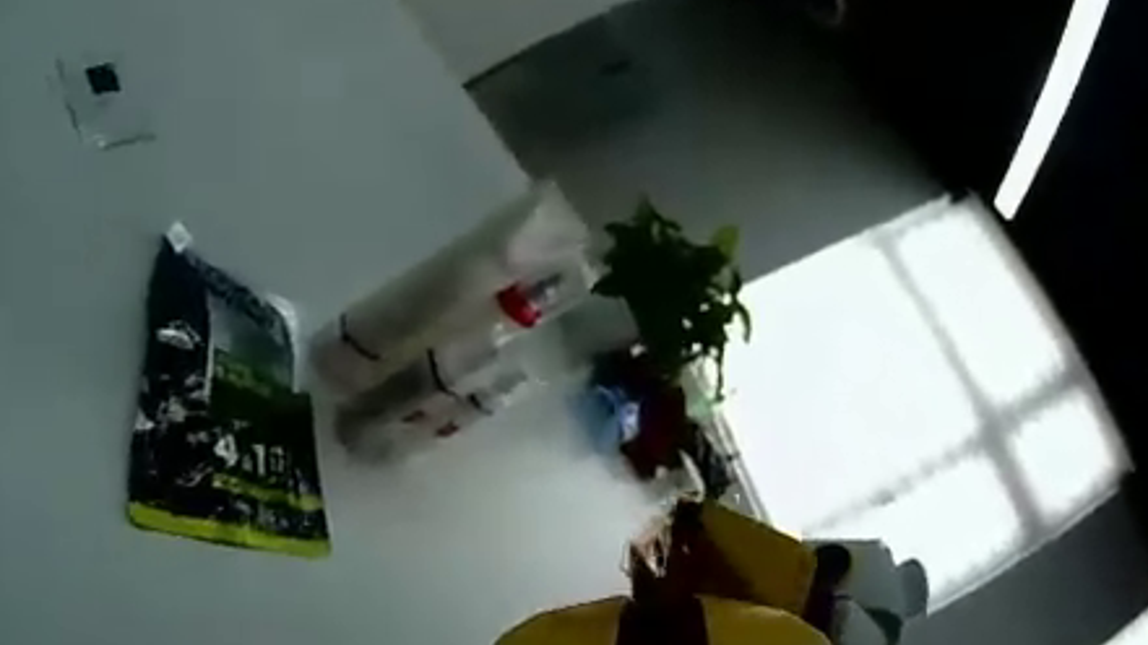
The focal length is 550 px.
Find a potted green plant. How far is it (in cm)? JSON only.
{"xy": [678, 284], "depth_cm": 106.4}
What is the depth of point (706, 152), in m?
2.761
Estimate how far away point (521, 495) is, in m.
0.516
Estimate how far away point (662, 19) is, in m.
3.083
